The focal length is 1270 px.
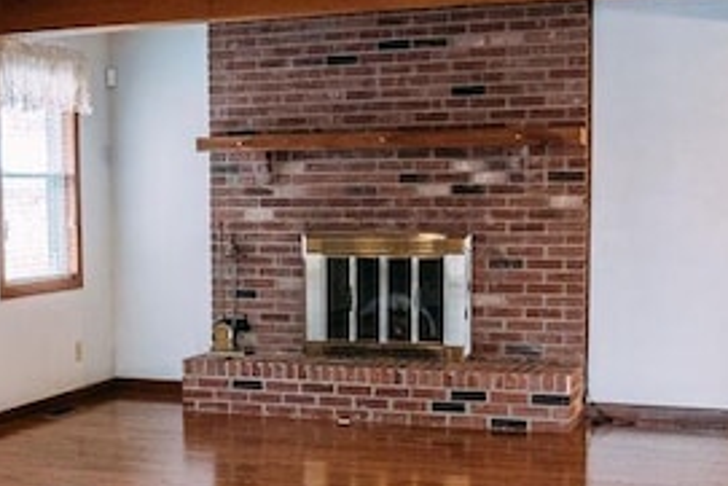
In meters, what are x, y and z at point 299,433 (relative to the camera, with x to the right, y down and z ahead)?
(-0.34, 1.01, 6.73)

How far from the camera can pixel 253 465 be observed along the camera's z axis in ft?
19.5

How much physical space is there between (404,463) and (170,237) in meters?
2.72

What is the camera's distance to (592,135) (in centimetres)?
727

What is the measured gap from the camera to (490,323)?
23.9ft

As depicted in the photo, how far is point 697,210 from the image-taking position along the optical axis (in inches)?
281

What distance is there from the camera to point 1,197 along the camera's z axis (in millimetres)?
7073

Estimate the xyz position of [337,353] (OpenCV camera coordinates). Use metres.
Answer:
(-0.16, 0.64, 7.47)

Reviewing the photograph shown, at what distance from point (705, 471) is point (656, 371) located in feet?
4.23

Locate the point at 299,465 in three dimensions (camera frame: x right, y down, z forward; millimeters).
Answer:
(-301, 1050, 5960)

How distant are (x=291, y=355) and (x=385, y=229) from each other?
93cm

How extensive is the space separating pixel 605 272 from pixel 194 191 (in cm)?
255

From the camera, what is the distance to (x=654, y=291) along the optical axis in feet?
23.7

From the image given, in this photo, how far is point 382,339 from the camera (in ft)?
24.2

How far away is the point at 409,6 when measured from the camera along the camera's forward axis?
5669 mm

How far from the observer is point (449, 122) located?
23.9 feet

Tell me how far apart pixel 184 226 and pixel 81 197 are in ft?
2.21

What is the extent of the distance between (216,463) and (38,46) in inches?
109
